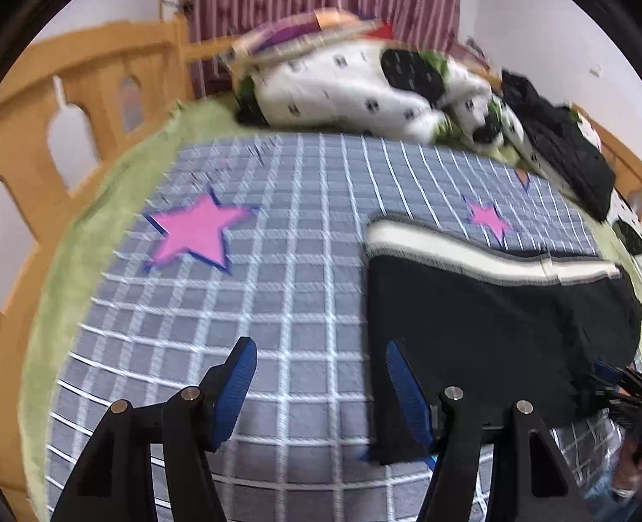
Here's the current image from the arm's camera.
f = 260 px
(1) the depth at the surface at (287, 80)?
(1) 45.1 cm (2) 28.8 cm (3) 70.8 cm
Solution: 1
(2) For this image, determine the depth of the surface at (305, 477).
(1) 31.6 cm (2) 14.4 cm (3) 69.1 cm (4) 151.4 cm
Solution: 2
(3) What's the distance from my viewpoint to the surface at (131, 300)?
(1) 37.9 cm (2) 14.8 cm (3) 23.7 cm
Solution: 3
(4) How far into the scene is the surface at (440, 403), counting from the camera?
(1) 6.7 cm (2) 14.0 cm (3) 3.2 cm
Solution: 1
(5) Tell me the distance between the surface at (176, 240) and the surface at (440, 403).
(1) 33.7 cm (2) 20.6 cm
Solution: 1
